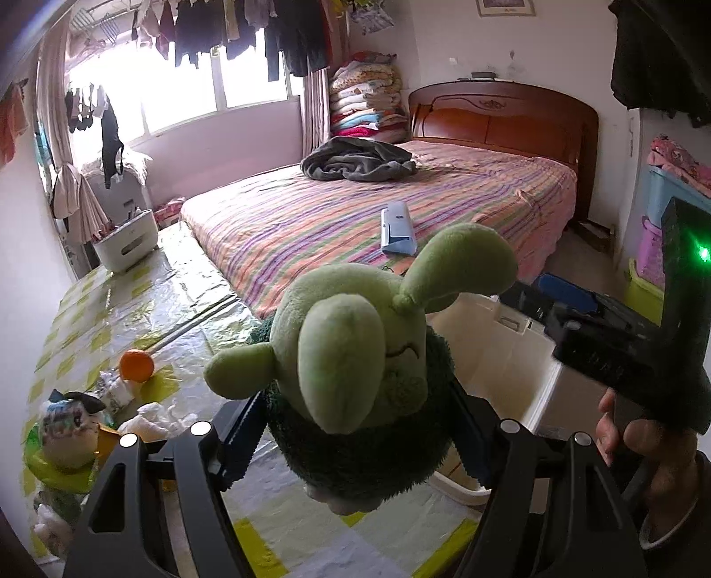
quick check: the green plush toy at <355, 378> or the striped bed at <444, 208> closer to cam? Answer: The green plush toy
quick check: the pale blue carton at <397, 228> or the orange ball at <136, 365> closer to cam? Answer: The orange ball
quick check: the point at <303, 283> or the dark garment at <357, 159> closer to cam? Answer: The point at <303, 283>
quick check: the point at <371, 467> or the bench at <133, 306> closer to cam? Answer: The point at <371, 467>
